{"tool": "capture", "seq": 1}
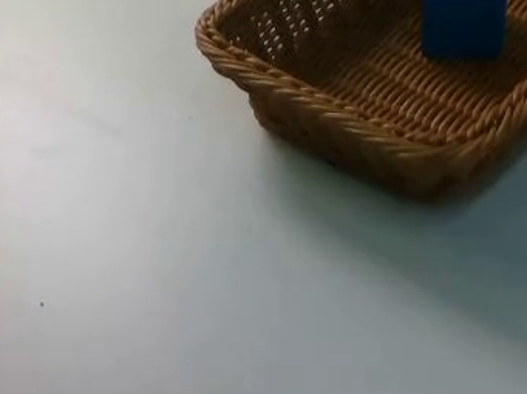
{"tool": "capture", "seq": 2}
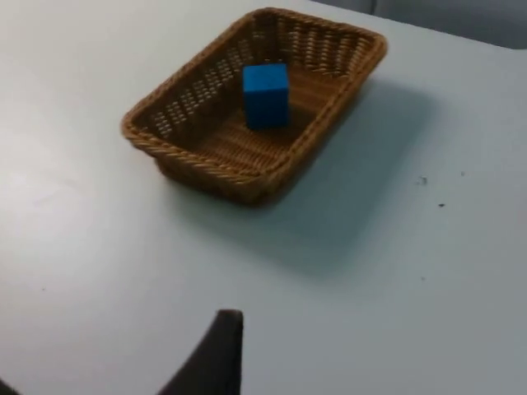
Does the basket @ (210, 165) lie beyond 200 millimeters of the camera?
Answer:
yep
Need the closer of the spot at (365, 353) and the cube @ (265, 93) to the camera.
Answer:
the spot at (365, 353)
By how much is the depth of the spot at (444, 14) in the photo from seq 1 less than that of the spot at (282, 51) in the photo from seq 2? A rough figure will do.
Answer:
118 millimeters
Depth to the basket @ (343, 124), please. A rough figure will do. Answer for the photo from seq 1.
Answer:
about 471 millimeters
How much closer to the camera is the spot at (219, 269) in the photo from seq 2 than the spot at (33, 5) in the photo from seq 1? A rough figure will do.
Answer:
214 millimeters
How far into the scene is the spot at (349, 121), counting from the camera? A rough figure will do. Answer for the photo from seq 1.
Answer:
about 470 millimeters
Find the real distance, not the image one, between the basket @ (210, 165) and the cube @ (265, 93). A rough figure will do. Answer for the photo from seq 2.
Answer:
about 129 millimeters
